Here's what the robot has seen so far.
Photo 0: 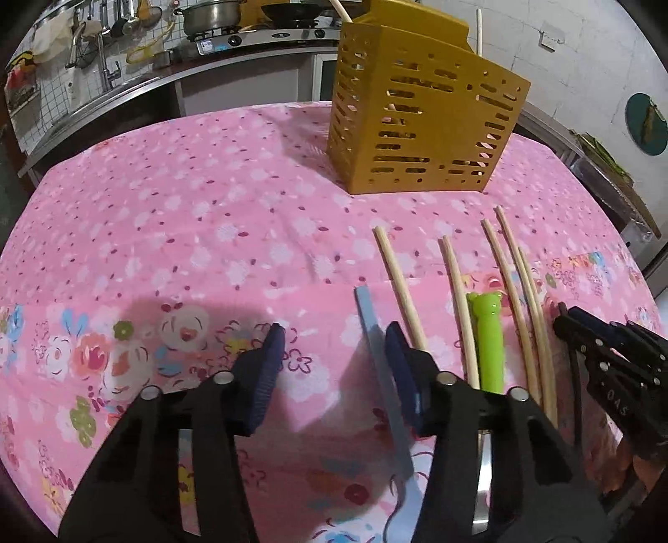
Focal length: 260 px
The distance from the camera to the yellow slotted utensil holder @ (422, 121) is 15.4 cm.
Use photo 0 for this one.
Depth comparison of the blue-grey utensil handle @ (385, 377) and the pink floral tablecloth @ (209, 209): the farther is the pink floral tablecloth.
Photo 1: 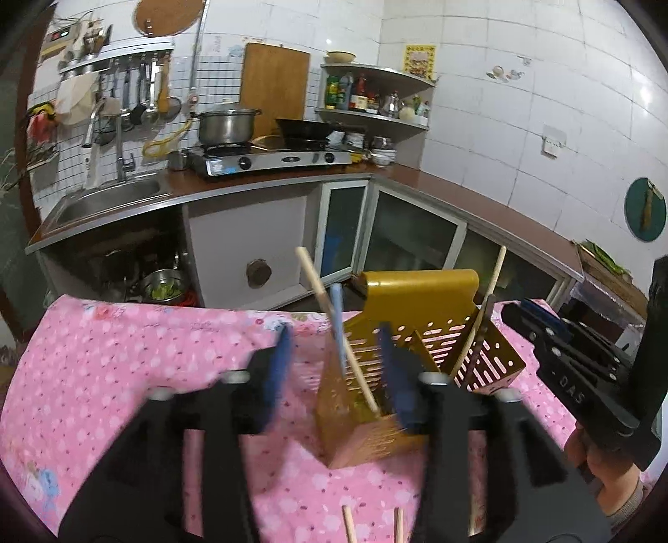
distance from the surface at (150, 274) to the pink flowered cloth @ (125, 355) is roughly 87.6 cm
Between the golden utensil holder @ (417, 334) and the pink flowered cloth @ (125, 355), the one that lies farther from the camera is the pink flowered cloth.
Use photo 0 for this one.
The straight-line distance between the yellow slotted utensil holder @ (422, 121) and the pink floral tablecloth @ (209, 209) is 16.6 cm.
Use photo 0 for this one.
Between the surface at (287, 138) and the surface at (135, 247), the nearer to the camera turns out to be the surface at (135, 247).
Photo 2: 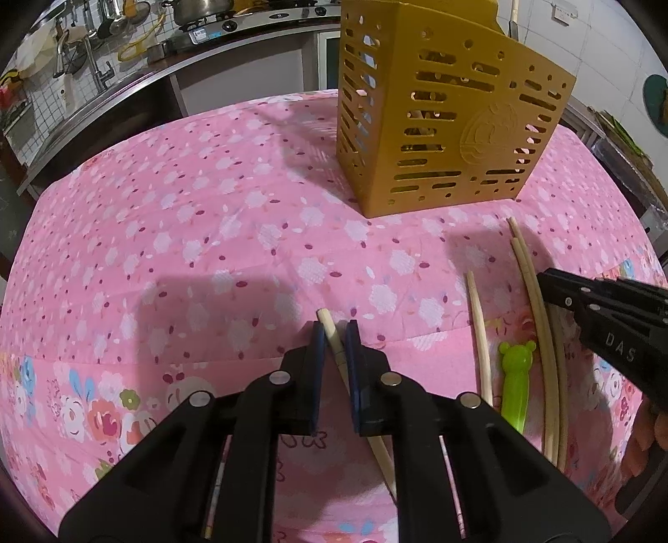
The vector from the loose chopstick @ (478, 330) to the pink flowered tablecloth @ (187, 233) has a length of 19.0 cm.
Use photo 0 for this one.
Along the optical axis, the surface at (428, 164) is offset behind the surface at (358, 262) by 3.1 cm.
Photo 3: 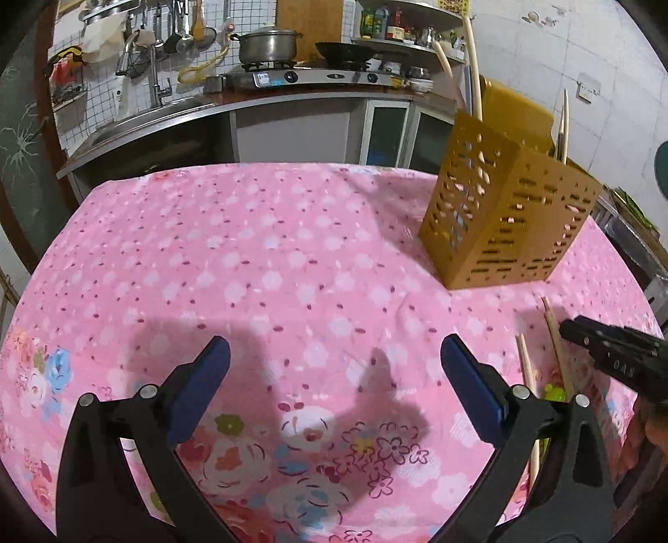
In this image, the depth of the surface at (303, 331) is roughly 16.1 cm.
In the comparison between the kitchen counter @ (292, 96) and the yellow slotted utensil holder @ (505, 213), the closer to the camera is the yellow slotted utensil holder.
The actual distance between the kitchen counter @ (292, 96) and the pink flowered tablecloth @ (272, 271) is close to 82.2 cm.
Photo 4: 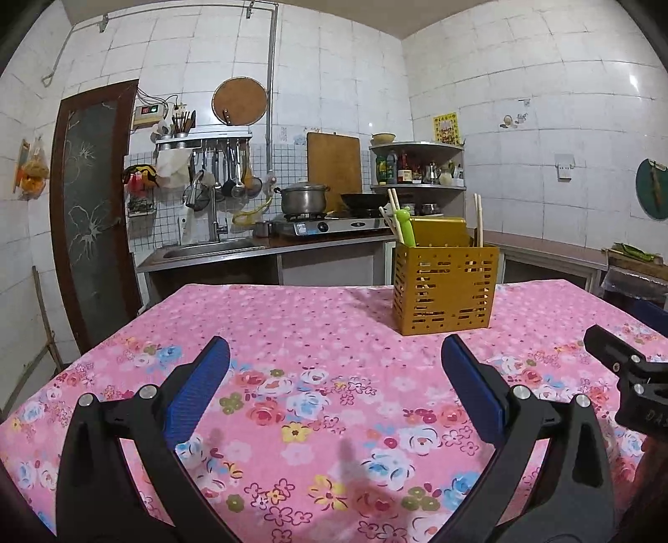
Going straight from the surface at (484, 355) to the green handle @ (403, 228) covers 20.3 cm.
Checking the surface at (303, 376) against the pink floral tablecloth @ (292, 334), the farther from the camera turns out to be the pink floral tablecloth @ (292, 334).
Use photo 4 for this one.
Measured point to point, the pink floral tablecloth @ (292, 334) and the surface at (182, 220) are 127.6 cm apart.
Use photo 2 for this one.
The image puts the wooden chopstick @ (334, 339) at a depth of 12.3 cm.
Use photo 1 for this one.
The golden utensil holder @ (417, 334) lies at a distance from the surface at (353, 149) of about 146.9 cm.
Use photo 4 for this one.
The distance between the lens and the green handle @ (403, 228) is 34.0 cm.
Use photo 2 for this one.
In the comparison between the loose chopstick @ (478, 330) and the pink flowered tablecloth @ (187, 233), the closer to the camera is the loose chopstick.
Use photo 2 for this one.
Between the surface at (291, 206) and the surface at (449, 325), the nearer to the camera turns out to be the surface at (449, 325).
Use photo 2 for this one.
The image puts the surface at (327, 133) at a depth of 21.1 cm.
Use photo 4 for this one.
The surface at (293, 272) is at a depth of 119.0 cm.
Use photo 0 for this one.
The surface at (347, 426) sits 10.2 cm from the camera.
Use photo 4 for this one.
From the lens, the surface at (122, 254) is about 116.6 cm away.
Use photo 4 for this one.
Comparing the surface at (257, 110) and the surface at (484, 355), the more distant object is the surface at (257, 110).
